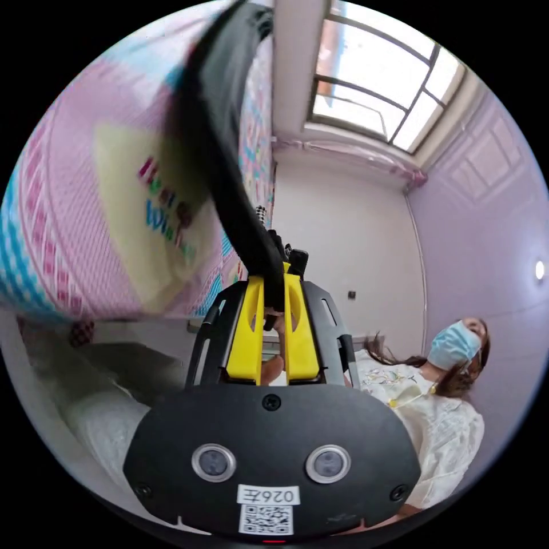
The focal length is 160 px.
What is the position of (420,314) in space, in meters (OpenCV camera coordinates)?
(1.771, 0.423, 1.494)

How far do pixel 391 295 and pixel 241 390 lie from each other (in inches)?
76.46

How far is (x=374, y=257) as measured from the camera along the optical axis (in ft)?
5.166

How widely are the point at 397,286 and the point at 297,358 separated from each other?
199.2 cm

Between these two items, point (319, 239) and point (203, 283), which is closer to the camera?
point (203, 283)

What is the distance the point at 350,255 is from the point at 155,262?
67.55 inches

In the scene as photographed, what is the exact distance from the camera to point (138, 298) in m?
0.098

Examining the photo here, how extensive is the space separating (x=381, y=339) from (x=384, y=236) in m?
1.183

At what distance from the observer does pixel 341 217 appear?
165.3 centimetres

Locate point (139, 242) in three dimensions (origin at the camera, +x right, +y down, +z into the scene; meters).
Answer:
(-0.103, -0.028, 0.092)

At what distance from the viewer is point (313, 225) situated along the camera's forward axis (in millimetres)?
1634

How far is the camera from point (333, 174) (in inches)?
69.08

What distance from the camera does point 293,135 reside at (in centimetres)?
131.7

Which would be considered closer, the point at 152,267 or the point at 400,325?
the point at 152,267

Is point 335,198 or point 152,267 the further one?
point 335,198

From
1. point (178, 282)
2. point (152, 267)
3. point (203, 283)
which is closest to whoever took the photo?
point (152, 267)

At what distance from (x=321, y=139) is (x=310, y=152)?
0.683 ft

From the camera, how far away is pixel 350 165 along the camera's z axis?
1.595 meters

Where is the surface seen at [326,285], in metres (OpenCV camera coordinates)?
(0.477, 0.054, 1.520)

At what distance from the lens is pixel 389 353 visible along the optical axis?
141.8cm

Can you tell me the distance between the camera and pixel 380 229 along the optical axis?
1.639 metres

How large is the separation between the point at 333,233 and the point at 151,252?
5.679ft

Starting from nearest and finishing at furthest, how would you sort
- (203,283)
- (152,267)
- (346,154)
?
(152,267) → (203,283) → (346,154)
